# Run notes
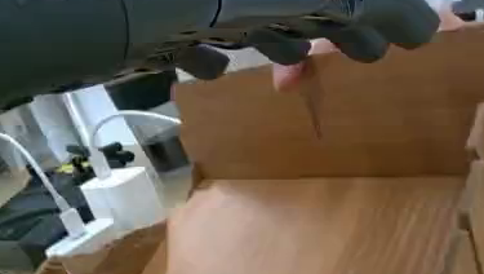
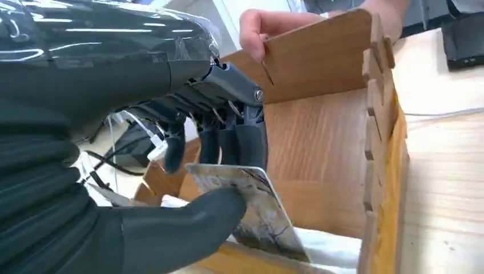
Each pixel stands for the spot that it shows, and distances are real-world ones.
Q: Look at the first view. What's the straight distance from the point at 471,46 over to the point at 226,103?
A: 130 millimetres.
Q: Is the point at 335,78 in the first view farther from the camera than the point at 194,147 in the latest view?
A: Nope.
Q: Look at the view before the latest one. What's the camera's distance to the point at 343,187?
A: 266 millimetres.
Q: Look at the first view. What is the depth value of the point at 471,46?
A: 204 millimetres.
